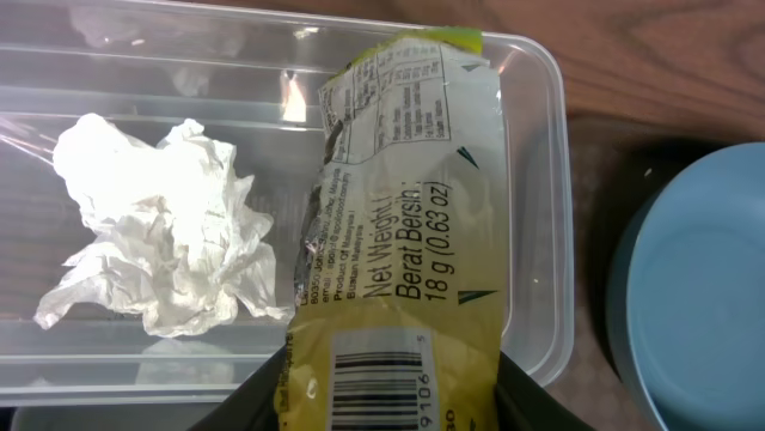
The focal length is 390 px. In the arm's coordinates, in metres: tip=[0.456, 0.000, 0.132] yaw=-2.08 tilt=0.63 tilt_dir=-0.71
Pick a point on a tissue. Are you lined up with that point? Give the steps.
Tissue: pixel (155, 228)
Going straight down, the gripper lands at: (381, 354)
Error right in the picture ≈ -0.093 m
Error up in the picture ≈ 0.041 m
Picture right, in the arm's axes = (cos(yaw), sin(yaw)) = (cos(-2.08), sin(-2.08)) = (-0.487, -0.873)
Picture up, in the arm's axes = (-sin(yaw), cos(yaw)) = (0.873, -0.487)
Move = error right × picture right + error up × picture up = -0.093 × (-0.487, -0.873) + 0.041 × (0.873, -0.487) = (0.081, 0.061) m
New position = tip + move = (0.456, 0.000) + (0.081, 0.061) = (0.537, 0.061) m
Distance to move = √(0.081² + 0.061²) = 0.101 m
Lined up (within 0.02 m)? 0.101 ≥ 0.02, so no
